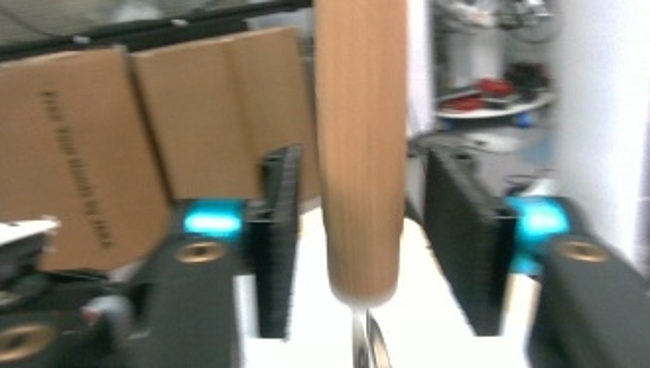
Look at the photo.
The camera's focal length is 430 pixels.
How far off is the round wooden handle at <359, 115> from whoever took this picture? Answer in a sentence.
From where the picture was taken, the round wooden handle at <359, 115> is about 9 cm away.
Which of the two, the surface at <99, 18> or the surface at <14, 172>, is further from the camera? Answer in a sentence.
Measured from the camera, the farther of the surface at <99, 18> and the surface at <14, 172> is the surface at <99, 18>.
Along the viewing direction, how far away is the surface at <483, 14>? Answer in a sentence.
The range from the camera to the surface at <483, 14> is 287 cm.
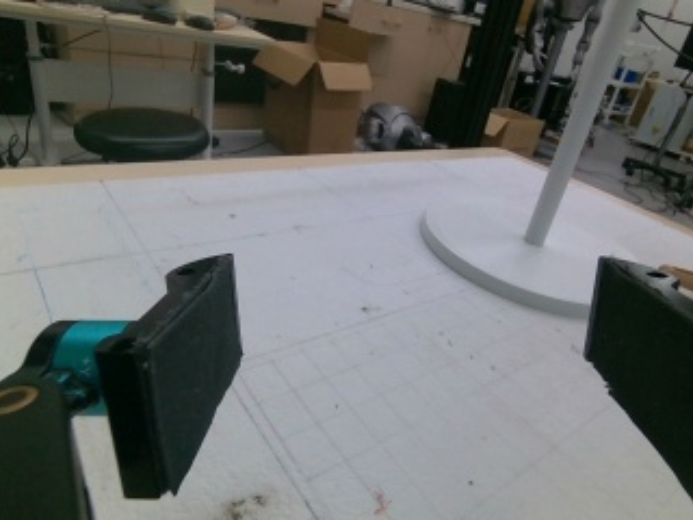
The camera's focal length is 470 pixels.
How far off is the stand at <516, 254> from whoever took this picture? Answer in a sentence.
From where the picture was taken, the stand at <516, 254> is about 40 cm away.
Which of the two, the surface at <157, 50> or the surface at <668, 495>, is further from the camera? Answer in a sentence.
Measured from the camera, the farther of the surface at <157, 50> and the surface at <668, 495> is the surface at <157, 50>.
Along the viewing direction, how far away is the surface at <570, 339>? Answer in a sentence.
The range from the camera to the surface at <570, 339> is 32 cm.
